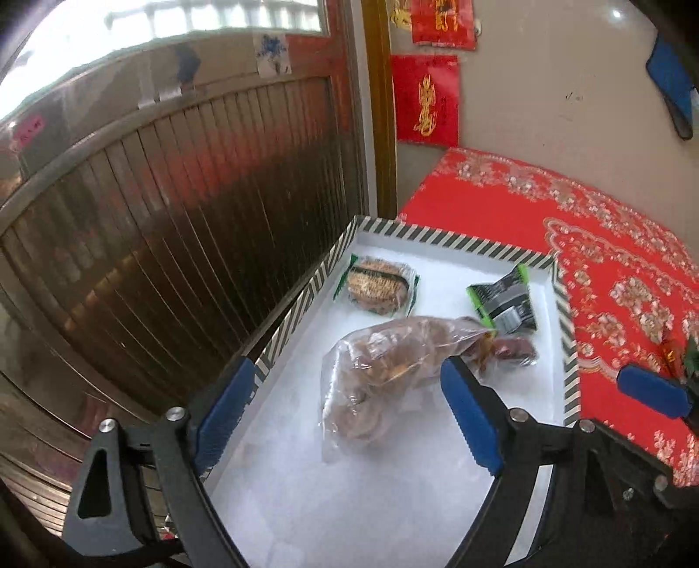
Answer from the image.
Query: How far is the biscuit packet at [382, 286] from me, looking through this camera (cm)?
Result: The biscuit packet at [382, 286] sits about 22.3 cm away.
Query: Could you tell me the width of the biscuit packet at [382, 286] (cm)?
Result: It measures about 6.7 cm.
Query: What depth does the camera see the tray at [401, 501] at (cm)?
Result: About 12.4 cm.
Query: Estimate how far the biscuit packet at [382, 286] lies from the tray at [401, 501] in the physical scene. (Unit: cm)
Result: They're about 16.6 cm apart.
